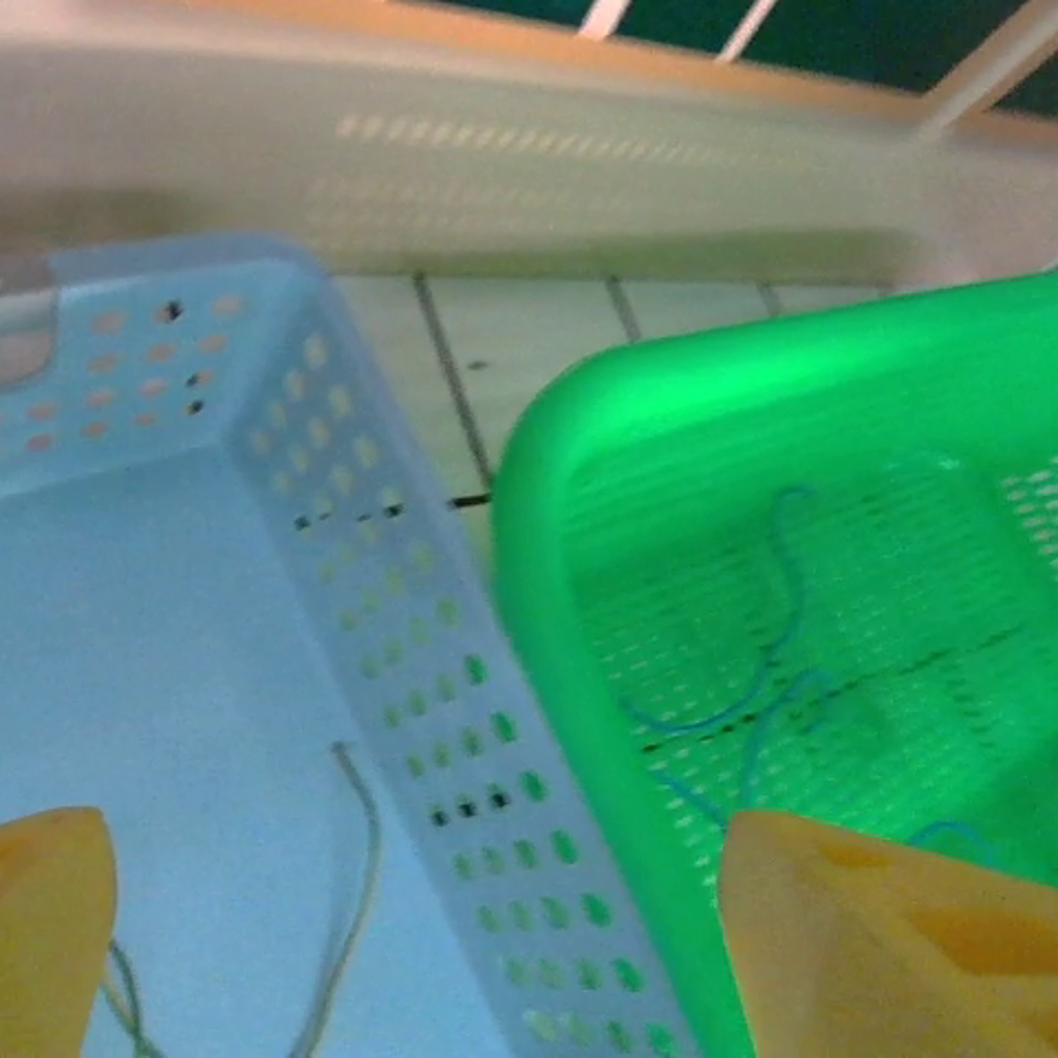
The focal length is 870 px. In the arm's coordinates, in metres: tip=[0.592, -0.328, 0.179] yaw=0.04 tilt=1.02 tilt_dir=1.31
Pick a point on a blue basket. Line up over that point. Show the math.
Blue basket: pixel (144, 571)
Going straight down, the gripper lands at: (152, 933)
Offset right in the picture: about -0.015 m
Offset up in the picture: about 0.095 m
Picture right, in the arm's axes = (cos(yaw), sin(yaw)) = (cos(0.04), sin(0.04)) = (0.999, 0.040)
Picture up, in the arm's axes = (-sin(yaw), cos(yaw)) = (-0.040, 0.999)
Move = offset right * picture right + offset up * picture up = -0.015 * (0.999, 0.040) + 0.095 * (-0.040, 0.999) = (-0.019, 0.094) m
Target = tip + move = (0.592, -0.328) + (-0.019, 0.094) = (0.573, -0.234) m
Length of the move = sqrt((-0.019)^2 + 0.094^2) = 0.096 m
Lined up before the move (within 0.02 m)? 0.096 >= 0.02, so no
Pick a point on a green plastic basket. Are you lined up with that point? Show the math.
Green plastic basket: pixel (805, 545)
Going straight down, the gripper lands at: (152, 933)
Offset right in the picture: about 0.244 m
Offset up in the picture: about 0.151 m
Picture right, in the arm's axes = (cos(yaw), sin(yaw)) = (cos(0.04), sin(0.04)) = (0.999, 0.040)
Picture up, in the arm's axes = (-sin(yaw), cos(yaw)) = (-0.040, 0.999)
Move = offset right * picture right + offset up * picture up = 0.244 * (0.999, 0.040) + 0.151 * (-0.040, 0.999) = (0.238, 0.161) m
Target = tip + move = (0.592, -0.328) + (0.238, 0.161) = (0.830, -0.167) m
Length of the move = sqrt(0.238^2 + 0.161^2) = 0.287 m
Lined up (within 0.02 m)? 0.287 >= 0.02, so no
